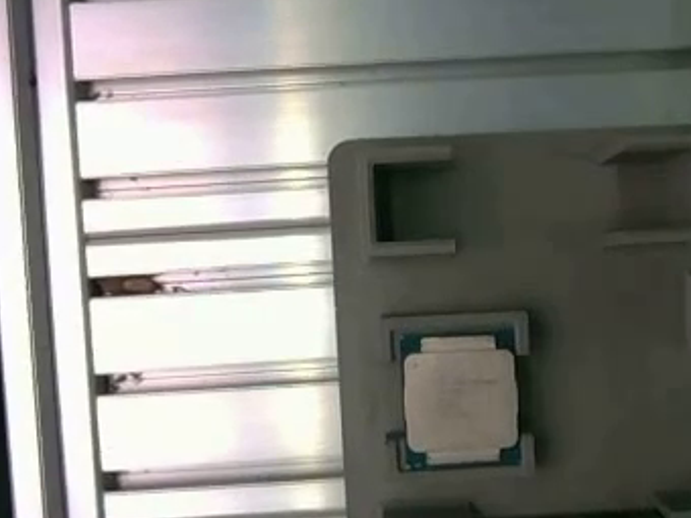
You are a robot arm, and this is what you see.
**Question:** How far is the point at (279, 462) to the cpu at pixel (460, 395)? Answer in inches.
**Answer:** 3.2

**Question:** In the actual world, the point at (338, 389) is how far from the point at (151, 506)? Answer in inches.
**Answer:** 3.6

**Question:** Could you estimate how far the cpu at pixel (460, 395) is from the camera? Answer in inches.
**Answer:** 12.0

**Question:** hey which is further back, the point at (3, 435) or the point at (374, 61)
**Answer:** point at (3, 435)

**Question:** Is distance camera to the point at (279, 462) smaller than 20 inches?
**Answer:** yes

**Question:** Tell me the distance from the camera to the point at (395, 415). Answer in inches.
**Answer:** 12.5

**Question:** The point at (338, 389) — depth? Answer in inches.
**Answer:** 12.9

